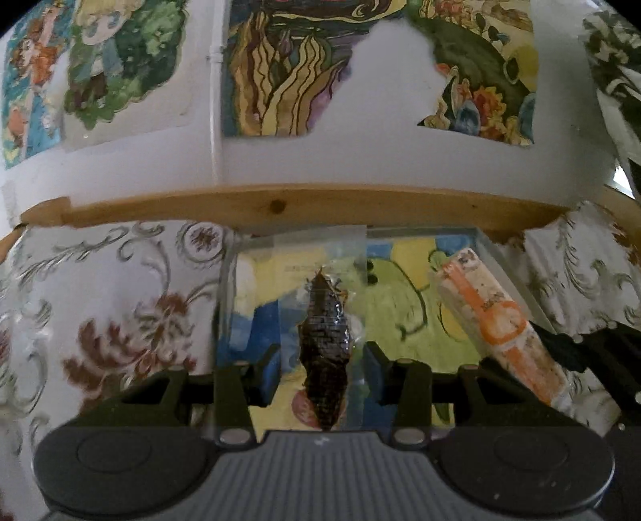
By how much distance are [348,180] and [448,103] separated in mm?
204

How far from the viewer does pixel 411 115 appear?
37.6 centimetres

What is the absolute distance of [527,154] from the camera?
0.41 metres

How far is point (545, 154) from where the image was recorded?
0.41 meters

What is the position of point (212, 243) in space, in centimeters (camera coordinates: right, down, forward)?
(-12.5, -4.0, 31.7)

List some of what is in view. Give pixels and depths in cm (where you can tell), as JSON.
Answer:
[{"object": "floral tablecloth", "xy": [120, 305], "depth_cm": 23.4}, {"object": "clear packet", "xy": [327, 345]}, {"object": "wooden rail", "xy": [281, 206], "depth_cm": 36.9}, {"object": "tray", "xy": [487, 245], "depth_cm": 37.0}]

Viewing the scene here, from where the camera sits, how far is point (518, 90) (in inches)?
13.61

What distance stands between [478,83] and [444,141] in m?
0.12

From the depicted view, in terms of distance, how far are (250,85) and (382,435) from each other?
42.5 cm

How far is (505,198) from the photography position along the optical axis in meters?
0.38

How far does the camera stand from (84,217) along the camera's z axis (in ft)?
1.11

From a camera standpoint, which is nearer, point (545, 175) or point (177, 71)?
point (177, 71)

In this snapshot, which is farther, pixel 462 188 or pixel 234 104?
pixel 462 188

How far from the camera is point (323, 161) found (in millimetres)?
405

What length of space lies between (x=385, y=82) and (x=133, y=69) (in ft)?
1.25

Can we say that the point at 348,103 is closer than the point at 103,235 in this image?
No

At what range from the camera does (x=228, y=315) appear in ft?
0.92

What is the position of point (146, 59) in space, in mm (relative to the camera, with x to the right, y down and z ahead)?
(-263, -325, 289)
